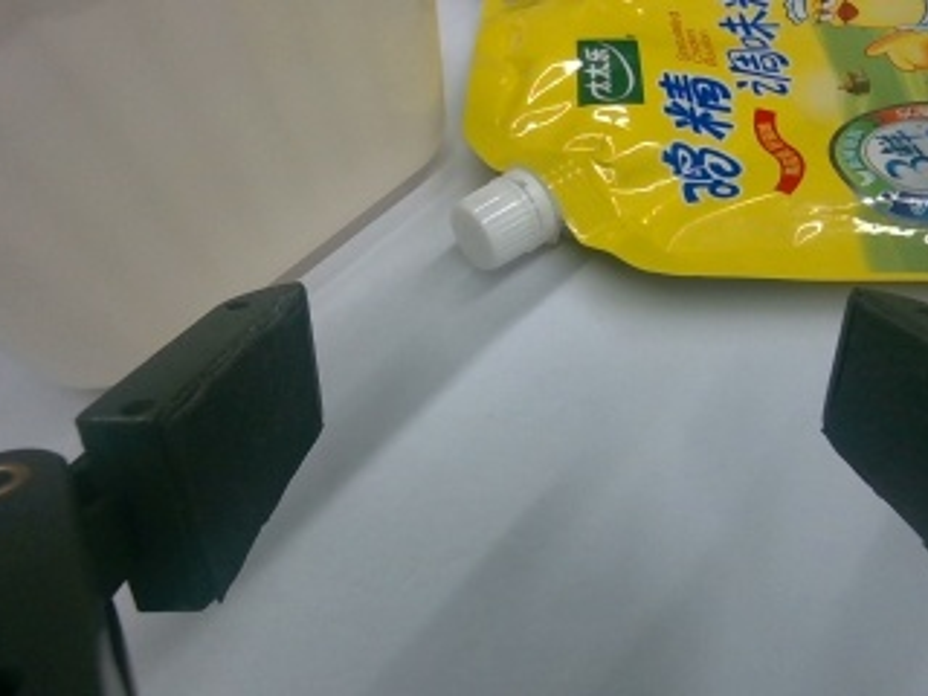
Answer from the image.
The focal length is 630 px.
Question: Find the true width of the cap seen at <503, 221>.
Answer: 2.0 cm

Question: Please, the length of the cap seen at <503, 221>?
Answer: 2.8 cm

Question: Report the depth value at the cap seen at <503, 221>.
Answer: 15.6 cm

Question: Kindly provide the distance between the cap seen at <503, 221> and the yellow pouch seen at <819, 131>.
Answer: 9.4 cm

